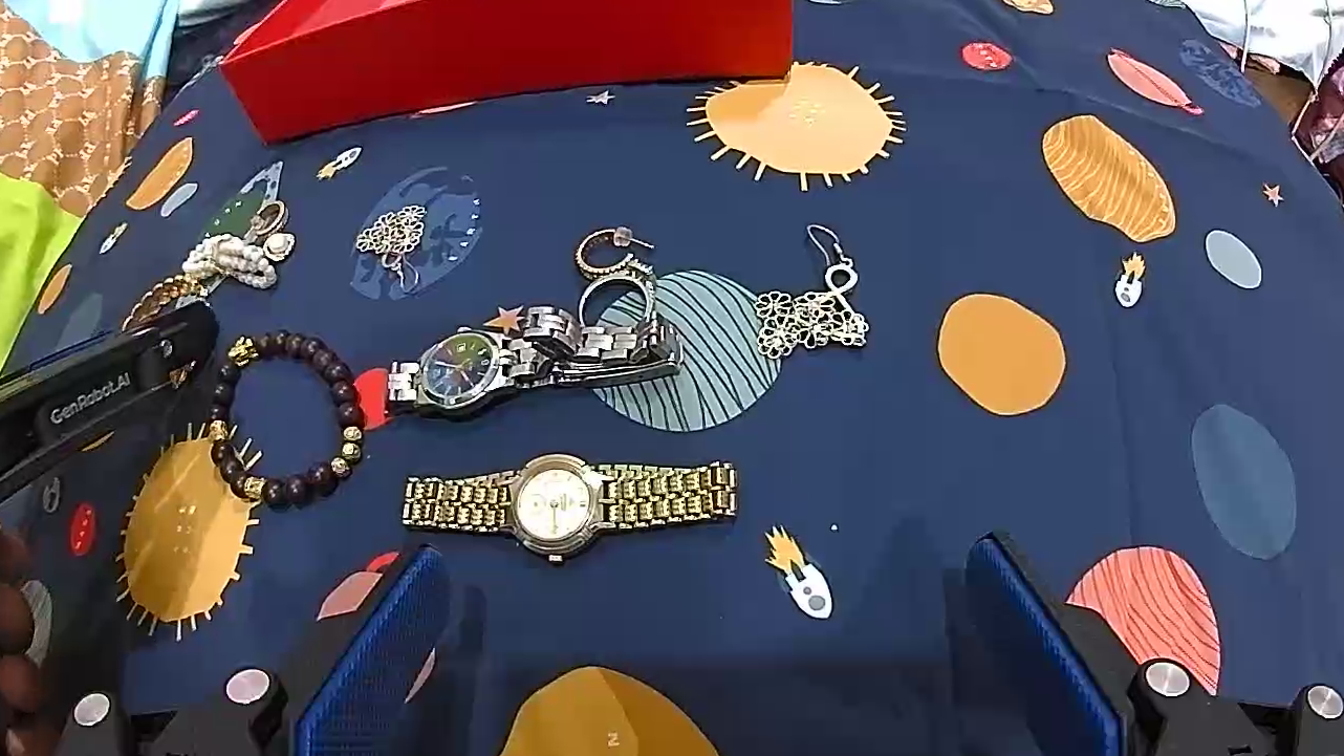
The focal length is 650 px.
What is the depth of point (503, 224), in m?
0.190
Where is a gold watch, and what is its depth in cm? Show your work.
Location: (559, 502)
Edge pixels: (569, 455), (569, 555)
Size in pixels = 555 − 455 = 100 px
Real size ≈ 2.2 cm
Distance = focal length × real size / size in pixels = 650 × 2.2 / 100 = 14.3 cm
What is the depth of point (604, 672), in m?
0.120
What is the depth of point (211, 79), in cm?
31.7
